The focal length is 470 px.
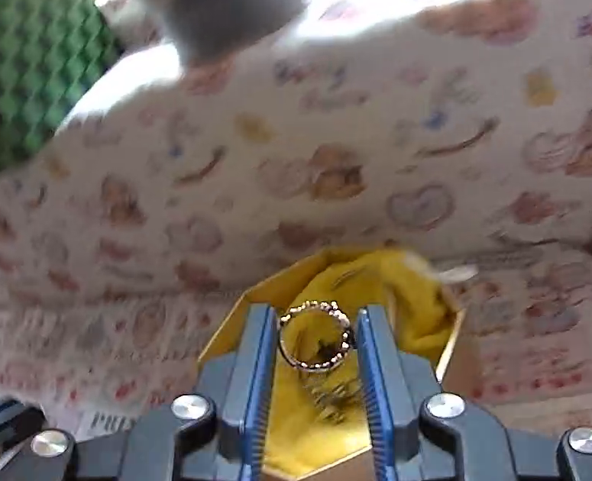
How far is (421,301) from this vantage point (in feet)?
0.620

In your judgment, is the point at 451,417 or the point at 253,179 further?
the point at 253,179

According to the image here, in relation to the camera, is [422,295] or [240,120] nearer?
[422,295]

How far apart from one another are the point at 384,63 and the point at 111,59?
0.215m

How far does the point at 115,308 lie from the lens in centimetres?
34.0

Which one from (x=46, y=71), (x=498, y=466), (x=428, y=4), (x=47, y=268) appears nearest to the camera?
(x=498, y=466)

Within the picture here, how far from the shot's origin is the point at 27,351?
340 millimetres

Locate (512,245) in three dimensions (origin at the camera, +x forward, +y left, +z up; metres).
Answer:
(0.246, -0.123, -0.005)

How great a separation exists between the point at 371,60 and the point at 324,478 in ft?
0.529

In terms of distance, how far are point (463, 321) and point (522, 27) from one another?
0.394 feet

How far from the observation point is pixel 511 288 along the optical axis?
0.230 meters

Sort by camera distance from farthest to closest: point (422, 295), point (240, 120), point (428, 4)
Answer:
point (240, 120) > point (422, 295) > point (428, 4)

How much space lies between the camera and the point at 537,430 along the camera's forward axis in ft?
0.557

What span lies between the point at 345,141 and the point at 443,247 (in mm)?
89

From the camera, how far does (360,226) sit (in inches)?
10.05

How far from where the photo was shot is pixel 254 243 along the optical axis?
277mm

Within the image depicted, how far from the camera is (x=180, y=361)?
0.278 meters

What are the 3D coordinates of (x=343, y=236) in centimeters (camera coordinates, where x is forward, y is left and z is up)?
(26.2, -2.6, 0.2)

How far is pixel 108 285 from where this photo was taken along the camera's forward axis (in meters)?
0.344

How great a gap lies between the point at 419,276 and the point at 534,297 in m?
0.081

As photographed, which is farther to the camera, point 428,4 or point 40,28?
point 40,28

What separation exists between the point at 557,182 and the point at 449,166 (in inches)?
2.29

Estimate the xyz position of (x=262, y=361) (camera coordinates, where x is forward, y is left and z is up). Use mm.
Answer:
(99, 7, -26)
